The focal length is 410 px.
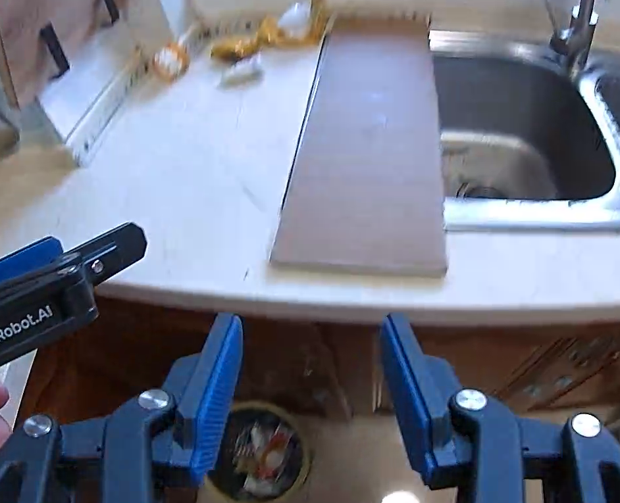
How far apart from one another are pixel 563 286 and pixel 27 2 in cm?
65.0

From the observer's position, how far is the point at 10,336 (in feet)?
0.362

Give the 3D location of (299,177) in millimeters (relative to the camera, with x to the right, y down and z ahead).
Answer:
(-12, -80, 433)

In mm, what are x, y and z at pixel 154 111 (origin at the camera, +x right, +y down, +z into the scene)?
(-248, -218, 576)

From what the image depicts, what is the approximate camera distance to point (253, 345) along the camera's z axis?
1.678ft

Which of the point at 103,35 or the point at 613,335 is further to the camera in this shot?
the point at 103,35

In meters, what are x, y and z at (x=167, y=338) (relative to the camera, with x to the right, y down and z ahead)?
(-0.228, 0.144, 0.611)

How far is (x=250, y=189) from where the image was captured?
1.463 ft

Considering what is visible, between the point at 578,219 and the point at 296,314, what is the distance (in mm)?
310

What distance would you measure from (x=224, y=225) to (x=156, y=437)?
0.360m

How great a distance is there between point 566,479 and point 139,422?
0.290 ft

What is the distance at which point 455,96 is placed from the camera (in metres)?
0.643

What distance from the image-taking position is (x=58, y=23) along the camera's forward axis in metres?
0.392

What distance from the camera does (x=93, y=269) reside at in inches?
5.92

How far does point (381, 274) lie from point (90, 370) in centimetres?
47.1

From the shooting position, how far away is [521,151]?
0.668 meters

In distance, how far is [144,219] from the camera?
1.465 feet

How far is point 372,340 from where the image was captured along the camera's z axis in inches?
17.87

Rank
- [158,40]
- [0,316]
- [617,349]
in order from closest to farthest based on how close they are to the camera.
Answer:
[0,316] → [617,349] → [158,40]

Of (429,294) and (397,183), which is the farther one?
(397,183)

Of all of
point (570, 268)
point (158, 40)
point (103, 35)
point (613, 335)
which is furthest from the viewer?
point (158, 40)

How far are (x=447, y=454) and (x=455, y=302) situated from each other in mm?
284

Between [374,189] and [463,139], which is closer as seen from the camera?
[374,189]
